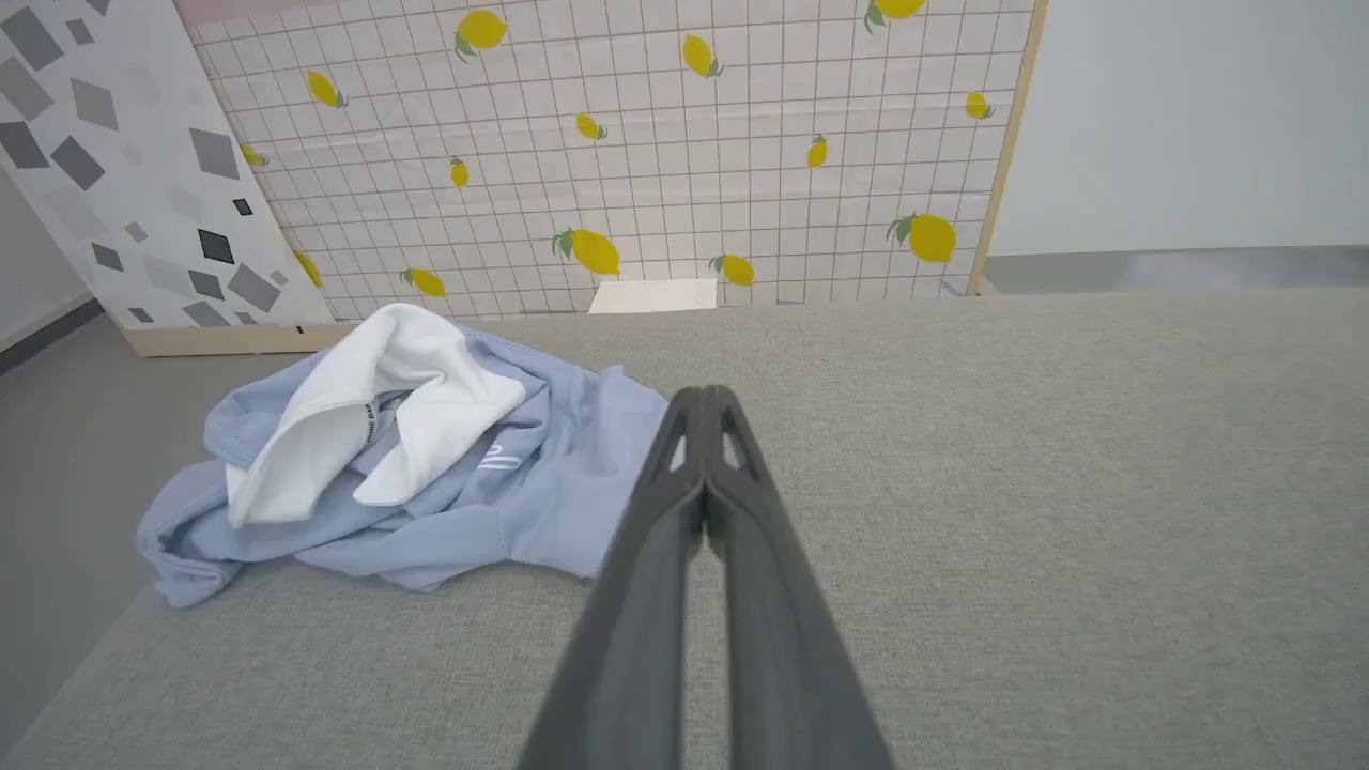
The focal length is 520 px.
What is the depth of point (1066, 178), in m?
0.975
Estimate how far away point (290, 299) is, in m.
1.030
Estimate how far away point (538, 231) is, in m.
0.916
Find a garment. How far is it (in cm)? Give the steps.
Location: (415, 520)
Edges: (389, 306), (408, 587)
Size in pixels = √((408 - 389)² + (587 - 306)²) = 282 px
Real size ≈ 15.2 cm
Depth = focal length · real size / size in pixels = 520 · 15.2 / 282 = 28.0 cm
